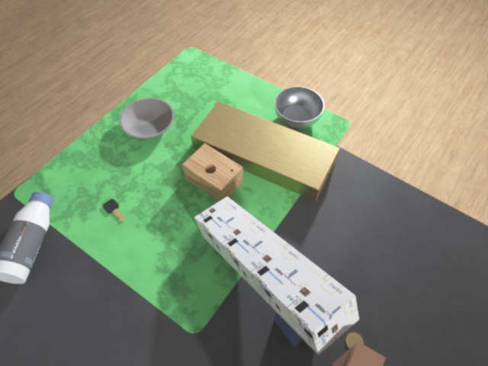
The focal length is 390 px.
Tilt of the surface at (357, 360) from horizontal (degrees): 0 deg
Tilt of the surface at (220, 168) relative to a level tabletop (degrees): 0 deg
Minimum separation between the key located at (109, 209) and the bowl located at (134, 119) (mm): 109 millimeters
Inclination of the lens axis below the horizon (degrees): 57 deg
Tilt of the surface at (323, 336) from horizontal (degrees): 65 deg
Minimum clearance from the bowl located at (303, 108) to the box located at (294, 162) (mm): 13 millimeters
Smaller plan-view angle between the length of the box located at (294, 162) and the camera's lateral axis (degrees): 28 deg
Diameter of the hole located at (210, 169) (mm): 17 millimeters
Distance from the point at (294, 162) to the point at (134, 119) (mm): 291 millimeters
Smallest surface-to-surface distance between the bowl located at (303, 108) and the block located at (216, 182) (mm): 120 millimeters
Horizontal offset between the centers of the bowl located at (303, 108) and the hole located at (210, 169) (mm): 195 millimeters
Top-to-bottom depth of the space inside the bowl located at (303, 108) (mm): 31 millimeters
